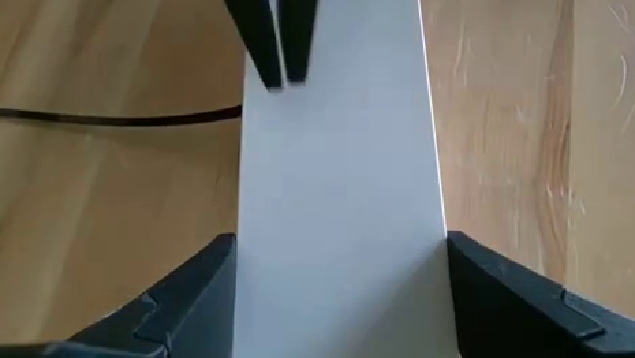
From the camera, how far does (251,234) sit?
0.100 metres

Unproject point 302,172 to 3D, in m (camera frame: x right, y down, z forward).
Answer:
(-0.004, -0.001, 0.104)

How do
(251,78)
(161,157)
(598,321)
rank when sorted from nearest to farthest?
(598,321)
(251,78)
(161,157)

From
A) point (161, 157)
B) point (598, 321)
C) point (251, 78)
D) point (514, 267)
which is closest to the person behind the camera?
point (598, 321)

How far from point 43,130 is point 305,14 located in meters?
0.136

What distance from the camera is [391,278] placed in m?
0.095

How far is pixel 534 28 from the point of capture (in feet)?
0.577

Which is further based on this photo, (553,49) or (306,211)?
(553,49)

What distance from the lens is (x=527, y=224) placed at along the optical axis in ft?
0.500

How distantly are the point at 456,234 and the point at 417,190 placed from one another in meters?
0.014

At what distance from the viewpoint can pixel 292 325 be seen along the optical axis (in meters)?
0.092

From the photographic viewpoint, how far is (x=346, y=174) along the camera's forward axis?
0.339 ft

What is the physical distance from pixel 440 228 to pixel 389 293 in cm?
1.9

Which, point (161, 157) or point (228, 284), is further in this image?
point (161, 157)

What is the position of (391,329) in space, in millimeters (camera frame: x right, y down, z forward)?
(15, 31, 91)

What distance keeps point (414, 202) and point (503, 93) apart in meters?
0.090

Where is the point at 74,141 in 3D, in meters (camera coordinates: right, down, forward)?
(-0.099, -0.015, 0.176)

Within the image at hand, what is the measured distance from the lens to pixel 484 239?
15.2cm

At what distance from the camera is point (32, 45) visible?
0.192 meters

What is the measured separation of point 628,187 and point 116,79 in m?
0.199

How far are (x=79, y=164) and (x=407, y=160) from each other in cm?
13.4

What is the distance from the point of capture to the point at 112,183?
16.9 cm

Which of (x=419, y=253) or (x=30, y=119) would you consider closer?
(x=419, y=253)
